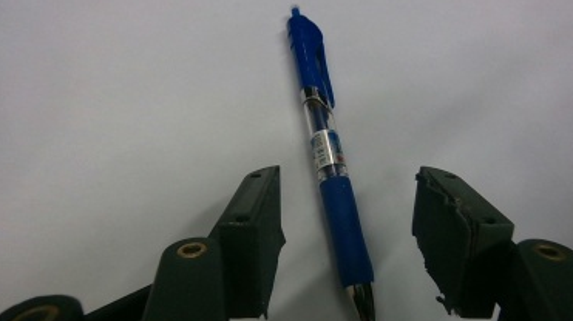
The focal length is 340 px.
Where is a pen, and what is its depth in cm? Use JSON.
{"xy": [305, 36], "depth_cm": 15.3}
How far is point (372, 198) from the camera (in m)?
0.13
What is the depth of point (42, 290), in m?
0.10
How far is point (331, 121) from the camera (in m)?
0.14
